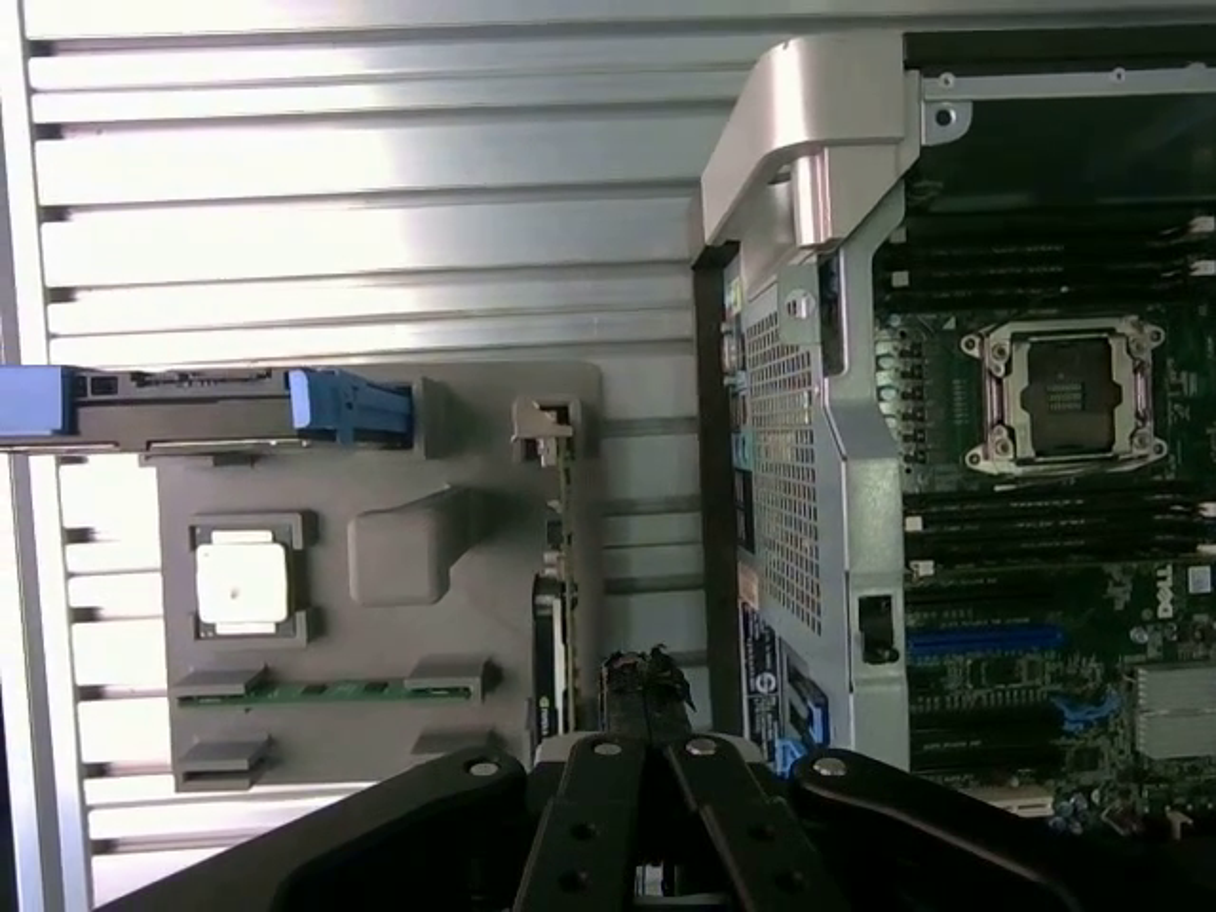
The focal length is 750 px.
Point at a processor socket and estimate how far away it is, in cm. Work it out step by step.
Location: (1066, 380)
Edges: (984, 399), (1150, 394)
Size in the image = √((1150 - 984)² + (399 - 394)²) = 166 px
Physical size ≈ 8.3 cm
Depth = focal length × physical size / size in the image = 750 × 8.3 / 166 = 37.5 cm
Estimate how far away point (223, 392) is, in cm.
22.0
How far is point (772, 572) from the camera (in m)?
0.299
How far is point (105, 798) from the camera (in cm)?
38.0
